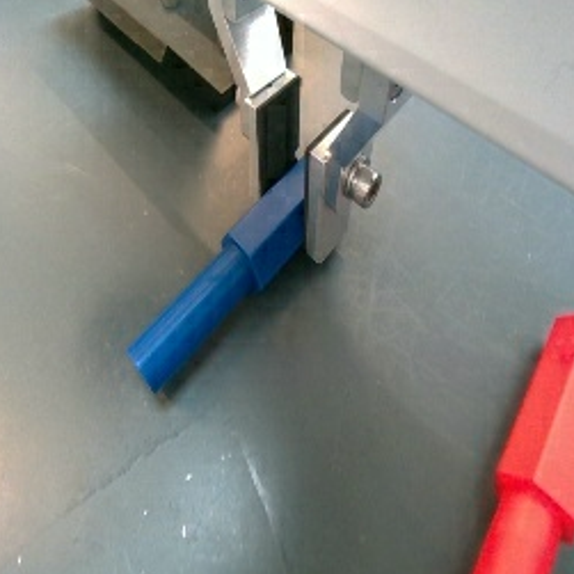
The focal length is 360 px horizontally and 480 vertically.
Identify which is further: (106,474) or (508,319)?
(508,319)

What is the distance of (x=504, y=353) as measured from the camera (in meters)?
0.137

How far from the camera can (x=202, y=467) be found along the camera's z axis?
0.116 metres

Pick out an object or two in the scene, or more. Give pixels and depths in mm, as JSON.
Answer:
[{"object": "red peg", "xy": [531, 467], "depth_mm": 103}]

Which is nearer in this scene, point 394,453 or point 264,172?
point 394,453

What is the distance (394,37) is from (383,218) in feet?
0.318

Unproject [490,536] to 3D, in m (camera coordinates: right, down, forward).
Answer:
(0.058, 0.053, 0.101)

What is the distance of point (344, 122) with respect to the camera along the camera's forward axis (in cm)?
12.3

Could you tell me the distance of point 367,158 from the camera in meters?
0.129

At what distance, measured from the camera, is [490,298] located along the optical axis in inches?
5.78

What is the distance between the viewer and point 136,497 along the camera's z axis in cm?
11.1

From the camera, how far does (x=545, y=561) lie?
94 millimetres

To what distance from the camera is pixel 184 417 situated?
0.122 metres

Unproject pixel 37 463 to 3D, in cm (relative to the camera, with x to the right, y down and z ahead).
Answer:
(-8.2, 4.3, 11.4)

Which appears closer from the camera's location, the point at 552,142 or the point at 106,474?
the point at 552,142

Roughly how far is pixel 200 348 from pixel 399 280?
0.083 m

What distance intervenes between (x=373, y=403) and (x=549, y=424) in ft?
0.170

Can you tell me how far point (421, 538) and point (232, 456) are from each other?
6.3 centimetres
